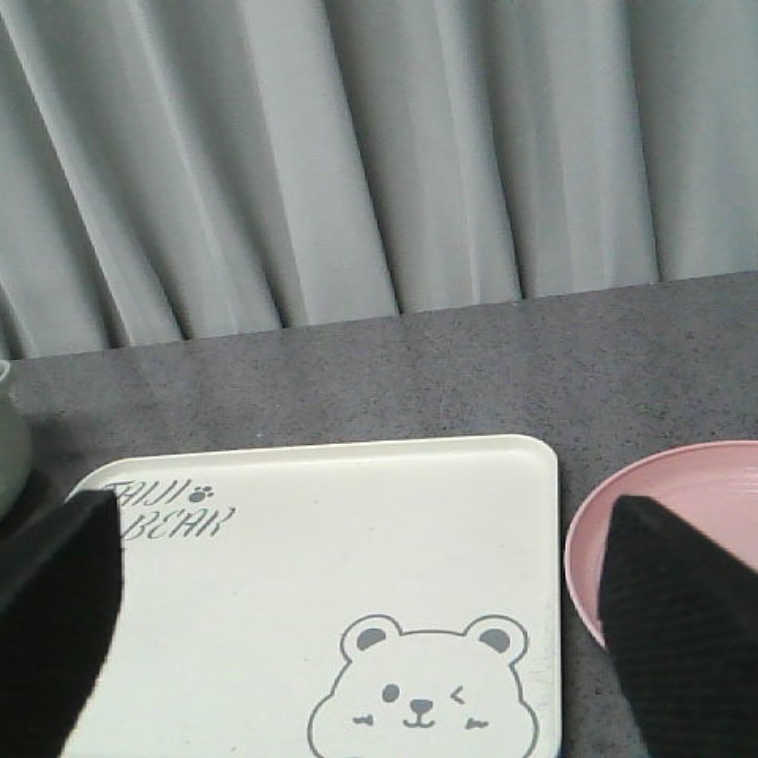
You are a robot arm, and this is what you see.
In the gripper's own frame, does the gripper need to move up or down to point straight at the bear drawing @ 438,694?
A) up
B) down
B) down
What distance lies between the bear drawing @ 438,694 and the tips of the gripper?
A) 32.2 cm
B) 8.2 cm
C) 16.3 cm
A) 32.2 cm
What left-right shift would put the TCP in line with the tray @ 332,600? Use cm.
Left: 2.0 cm
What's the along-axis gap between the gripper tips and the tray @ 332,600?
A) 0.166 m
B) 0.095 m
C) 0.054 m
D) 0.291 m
D) 0.291 m
